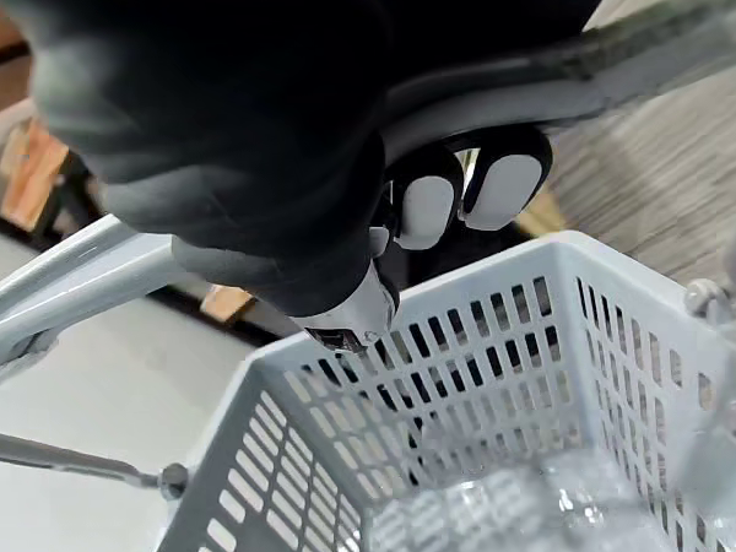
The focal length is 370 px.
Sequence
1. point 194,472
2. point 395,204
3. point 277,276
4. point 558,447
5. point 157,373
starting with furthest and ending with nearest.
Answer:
point 157,373, point 558,447, point 194,472, point 395,204, point 277,276

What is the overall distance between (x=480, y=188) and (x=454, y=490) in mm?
332

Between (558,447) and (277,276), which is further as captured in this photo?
(558,447)

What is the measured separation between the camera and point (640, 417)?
0.23 metres

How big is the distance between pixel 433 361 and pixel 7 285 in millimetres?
278

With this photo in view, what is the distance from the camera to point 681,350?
17.9cm

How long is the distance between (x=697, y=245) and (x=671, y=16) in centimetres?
91.8

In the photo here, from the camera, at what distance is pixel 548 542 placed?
0.946 ft

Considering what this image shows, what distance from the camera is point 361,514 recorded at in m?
0.36

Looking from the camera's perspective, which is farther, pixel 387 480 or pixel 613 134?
pixel 613 134

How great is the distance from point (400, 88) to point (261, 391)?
0.958ft

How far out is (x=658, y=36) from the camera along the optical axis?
0.231ft

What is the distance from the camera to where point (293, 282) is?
75 mm

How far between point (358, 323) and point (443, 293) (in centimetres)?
18.6

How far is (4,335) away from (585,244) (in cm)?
30.4

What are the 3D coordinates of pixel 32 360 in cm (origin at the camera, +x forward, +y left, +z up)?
(12.5, 12.0, -3.0)

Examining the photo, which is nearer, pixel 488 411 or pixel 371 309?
pixel 371 309

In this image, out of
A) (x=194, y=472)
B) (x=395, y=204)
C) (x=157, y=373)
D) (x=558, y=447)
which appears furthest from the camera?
(x=157, y=373)

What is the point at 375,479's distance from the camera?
0.36 metres

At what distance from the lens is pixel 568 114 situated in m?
0.09

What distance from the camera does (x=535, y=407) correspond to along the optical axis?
1.056ft

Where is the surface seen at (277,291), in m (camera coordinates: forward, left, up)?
(0.078, 0.019, -0.003)

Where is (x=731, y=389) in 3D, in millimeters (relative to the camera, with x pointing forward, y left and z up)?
(158, -153, -48)
